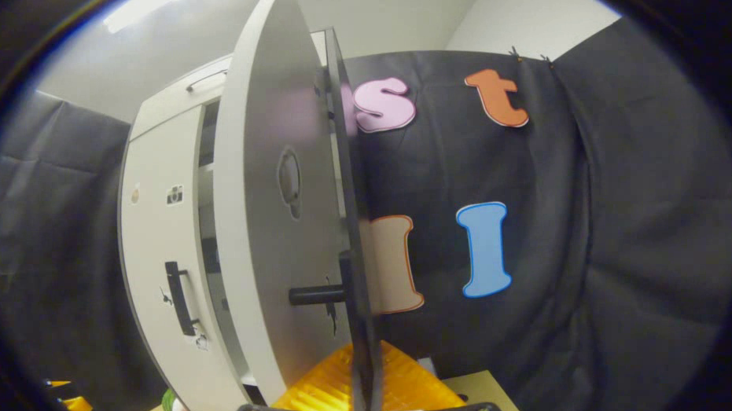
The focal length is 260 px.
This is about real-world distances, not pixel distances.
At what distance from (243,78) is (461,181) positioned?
2.314ft

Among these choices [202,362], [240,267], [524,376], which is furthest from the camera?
[524,376]

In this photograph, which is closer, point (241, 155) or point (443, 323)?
point (241, 155)

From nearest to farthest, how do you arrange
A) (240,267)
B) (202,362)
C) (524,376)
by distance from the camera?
(240,267), (202,362), (524,376)

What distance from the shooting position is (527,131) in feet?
2.383

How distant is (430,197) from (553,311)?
66.9 centimetres

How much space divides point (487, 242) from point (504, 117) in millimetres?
500

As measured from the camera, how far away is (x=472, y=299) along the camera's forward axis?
0.694 m

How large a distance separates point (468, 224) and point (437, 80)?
591 mm

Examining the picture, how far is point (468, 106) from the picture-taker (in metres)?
0.759

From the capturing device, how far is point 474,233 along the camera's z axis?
2.329ft

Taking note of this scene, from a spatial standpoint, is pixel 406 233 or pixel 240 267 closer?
pixel 240 267

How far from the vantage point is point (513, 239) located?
69.6cm

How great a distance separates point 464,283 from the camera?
27.60 inches

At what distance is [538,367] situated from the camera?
641mm

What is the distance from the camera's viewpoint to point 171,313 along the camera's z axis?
0.312m

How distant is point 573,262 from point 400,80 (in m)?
0.955

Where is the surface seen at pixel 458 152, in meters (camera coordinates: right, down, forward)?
(0.288, -0.197, 0.740)

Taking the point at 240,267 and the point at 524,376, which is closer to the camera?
the point at 240,267

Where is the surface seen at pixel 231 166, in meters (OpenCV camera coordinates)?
(-0.069, -0.025, 0.116)

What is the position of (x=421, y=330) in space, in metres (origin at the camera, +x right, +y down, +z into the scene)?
(0.178, 0.446, 0.695)

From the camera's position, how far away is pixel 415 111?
76.4 cm

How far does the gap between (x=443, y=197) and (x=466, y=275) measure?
281 millimetres
